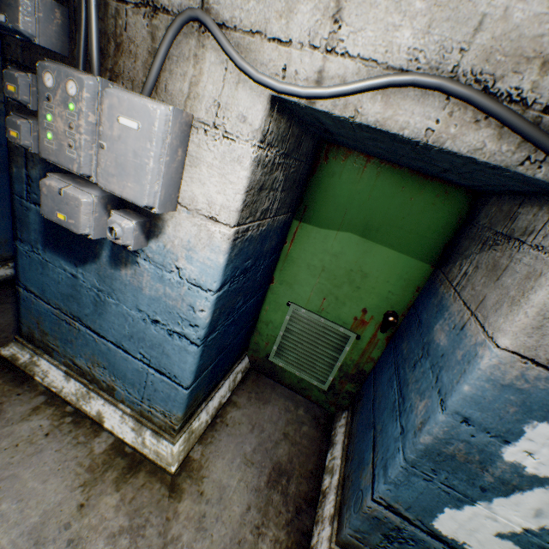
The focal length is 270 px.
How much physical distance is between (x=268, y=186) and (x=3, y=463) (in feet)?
6.82

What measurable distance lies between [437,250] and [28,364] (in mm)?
2982

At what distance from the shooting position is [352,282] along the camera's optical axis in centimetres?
213

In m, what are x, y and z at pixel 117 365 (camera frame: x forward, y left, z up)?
(1.73, 0.99, -0.58)

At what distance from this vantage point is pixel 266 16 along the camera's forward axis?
89cm

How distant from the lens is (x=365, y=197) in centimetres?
193

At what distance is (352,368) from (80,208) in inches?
86.2

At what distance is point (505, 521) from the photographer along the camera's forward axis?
113cm

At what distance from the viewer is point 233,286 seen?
153 centimetres

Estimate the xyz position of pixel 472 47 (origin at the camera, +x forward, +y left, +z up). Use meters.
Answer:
(0.74, -0.53, 0.61)

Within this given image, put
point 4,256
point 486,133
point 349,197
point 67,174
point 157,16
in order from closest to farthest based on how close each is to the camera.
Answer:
1. point 486,133
2. point 157,16
3. point 67,174
4. point 349,197
5. point 4,256

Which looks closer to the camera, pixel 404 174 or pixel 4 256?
pixel 404 174

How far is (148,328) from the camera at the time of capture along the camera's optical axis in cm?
154

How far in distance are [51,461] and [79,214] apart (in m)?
1.45

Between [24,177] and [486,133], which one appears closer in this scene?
[486,133]

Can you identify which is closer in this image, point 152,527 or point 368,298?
point 152,527

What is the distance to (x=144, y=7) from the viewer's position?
103 centimetres

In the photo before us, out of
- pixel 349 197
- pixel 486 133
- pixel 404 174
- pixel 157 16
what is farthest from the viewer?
pixel 349 197

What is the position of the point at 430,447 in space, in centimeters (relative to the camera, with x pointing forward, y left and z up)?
(116, -66, -73)

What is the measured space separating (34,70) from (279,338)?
2.26 meters

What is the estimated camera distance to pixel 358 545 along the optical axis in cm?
146

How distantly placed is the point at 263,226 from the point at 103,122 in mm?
849

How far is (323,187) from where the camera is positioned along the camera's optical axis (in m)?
2.00
